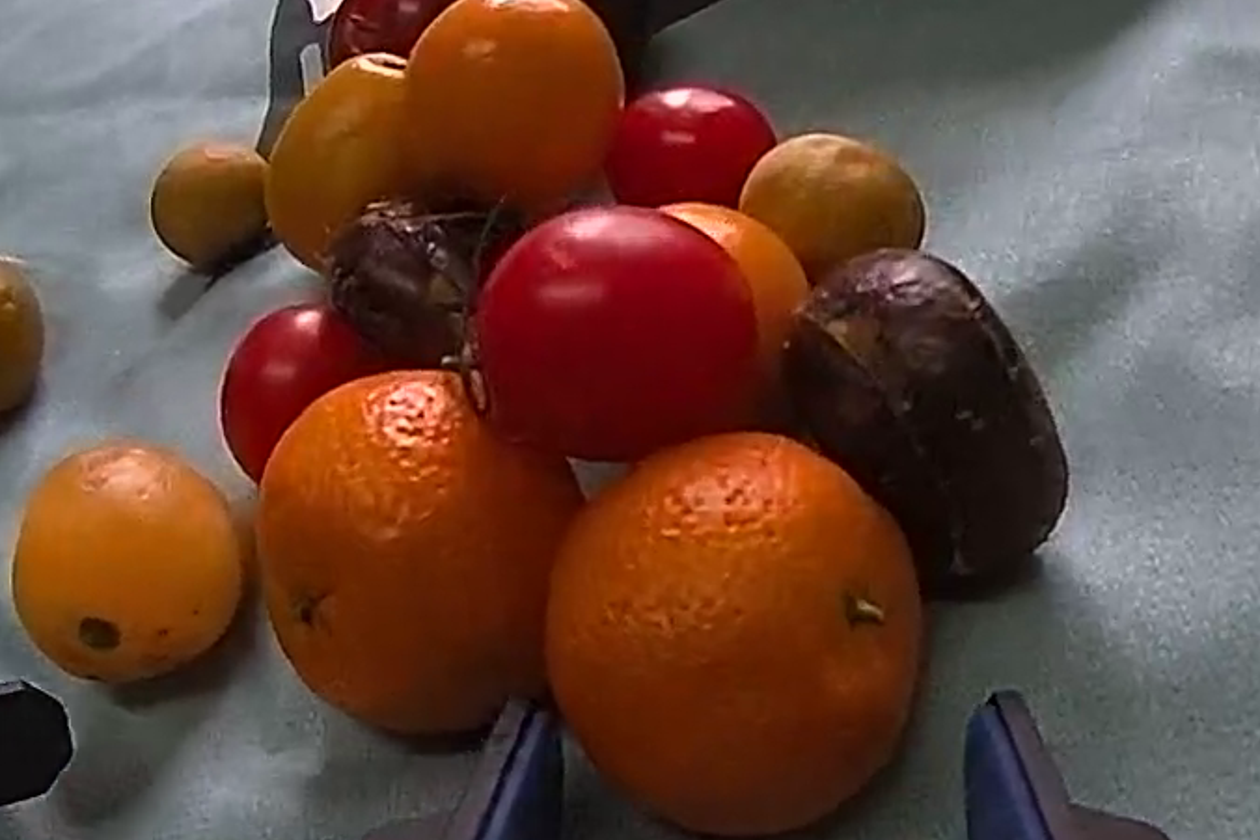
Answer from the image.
Of the two, the dark brown fruit at x=908, y=386 and the small yellow fruit at x=204, y=209, the farther is the small yellow fruit.
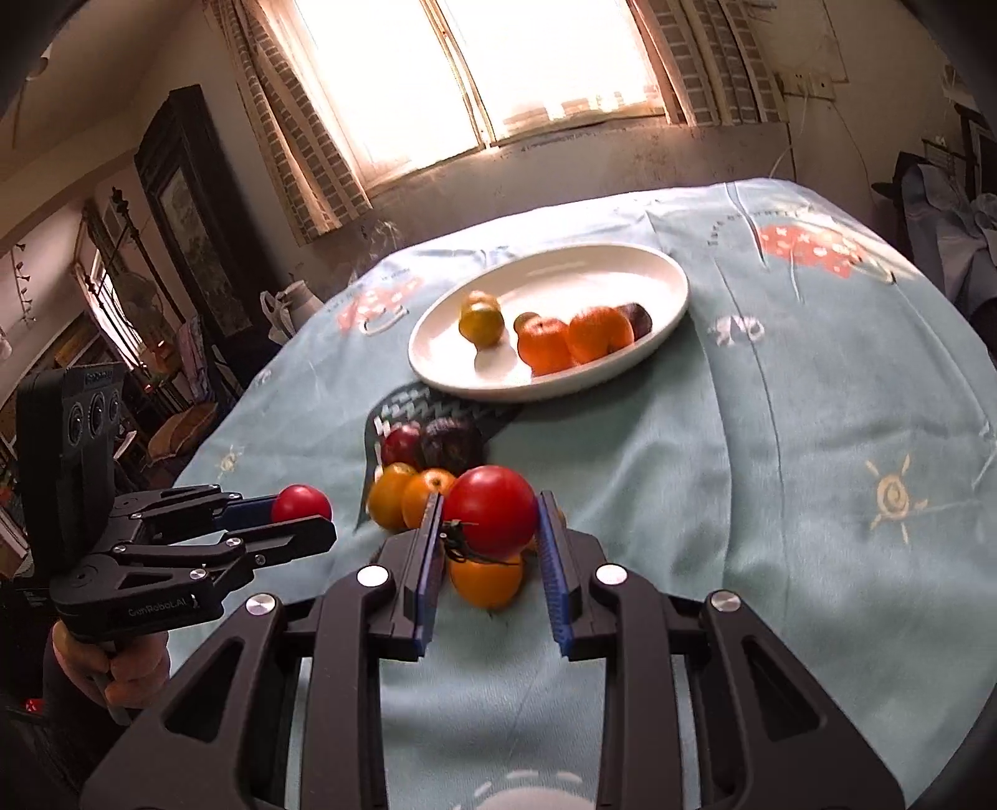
Of the two, the dark wrinkled fruit at x=452, y=442 and the white kettle, the farther is the white kettle.
